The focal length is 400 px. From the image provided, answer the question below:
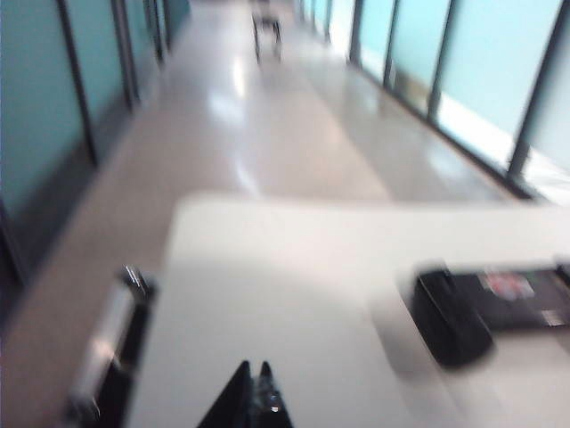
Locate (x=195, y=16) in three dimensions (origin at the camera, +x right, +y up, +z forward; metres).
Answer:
(-1.632, 3.340, 6.834)

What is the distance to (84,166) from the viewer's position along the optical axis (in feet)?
6.933

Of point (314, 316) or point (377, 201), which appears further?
point (377, 201)

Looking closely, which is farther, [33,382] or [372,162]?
[372,162]

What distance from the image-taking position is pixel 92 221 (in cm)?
184.5

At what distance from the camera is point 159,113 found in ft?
10.597

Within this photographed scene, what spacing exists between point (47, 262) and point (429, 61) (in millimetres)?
3144

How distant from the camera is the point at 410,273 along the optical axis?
0.482 metres

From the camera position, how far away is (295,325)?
1.305 feet

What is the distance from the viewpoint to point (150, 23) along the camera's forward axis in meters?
3.855

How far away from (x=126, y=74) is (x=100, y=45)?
21.53 inches

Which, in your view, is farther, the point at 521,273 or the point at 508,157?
the point at 508,157

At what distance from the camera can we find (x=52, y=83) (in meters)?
1.762

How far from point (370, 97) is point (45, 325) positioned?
3511 mm

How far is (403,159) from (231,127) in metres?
1.289

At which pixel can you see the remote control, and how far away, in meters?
[485,307], 0.396 meters

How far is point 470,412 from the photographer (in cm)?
33.1

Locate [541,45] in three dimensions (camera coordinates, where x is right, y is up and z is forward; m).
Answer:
(1.324, 0.907, 2.159)
